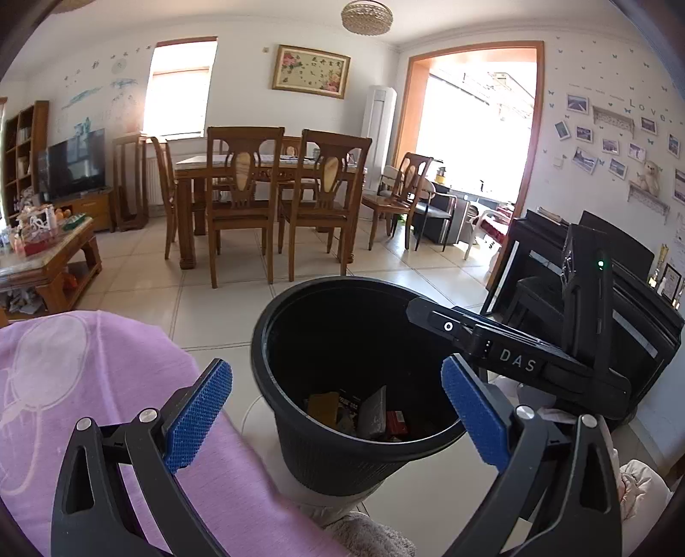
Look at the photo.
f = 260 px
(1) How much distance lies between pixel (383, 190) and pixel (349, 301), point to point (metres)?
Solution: It's about 3.20 m.
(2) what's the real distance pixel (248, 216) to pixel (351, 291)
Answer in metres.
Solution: It comes to 1.37 m.
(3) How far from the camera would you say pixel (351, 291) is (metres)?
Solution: Estimated at 0.41 m.
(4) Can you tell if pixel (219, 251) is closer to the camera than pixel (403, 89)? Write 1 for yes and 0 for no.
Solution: 1
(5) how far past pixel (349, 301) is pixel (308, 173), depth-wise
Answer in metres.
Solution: Roughly 1.14 m farther from the camera.
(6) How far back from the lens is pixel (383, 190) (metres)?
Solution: Close to 3.28 m.
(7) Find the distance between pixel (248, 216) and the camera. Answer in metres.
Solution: Estimated at 1.57 m.
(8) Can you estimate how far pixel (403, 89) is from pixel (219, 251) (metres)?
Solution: That's roughly 3.31 m.
